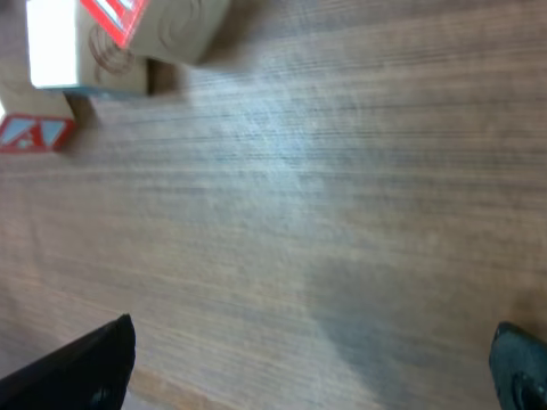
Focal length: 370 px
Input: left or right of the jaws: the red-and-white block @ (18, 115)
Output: The red-and-white block @ (18, 115)? left.
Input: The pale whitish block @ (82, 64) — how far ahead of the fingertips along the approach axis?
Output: Roughly 0.065 meters ahead of the tips.
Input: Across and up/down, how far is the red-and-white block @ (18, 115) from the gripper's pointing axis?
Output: Move 0.128 meters left and 0.040 meters up.
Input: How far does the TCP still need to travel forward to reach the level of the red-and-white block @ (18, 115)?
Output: Approximately 0.087 meters.
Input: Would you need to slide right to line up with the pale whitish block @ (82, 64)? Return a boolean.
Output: false
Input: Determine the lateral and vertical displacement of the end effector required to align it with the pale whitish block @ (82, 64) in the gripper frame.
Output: It's 0.081 meters left and 0.062 meters up.
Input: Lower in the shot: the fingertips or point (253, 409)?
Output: Point (253, 409) is lower in the shot.
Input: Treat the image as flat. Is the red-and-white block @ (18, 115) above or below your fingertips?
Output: The red-and-white block @ (18, 115) appears above the fingertips in the image.
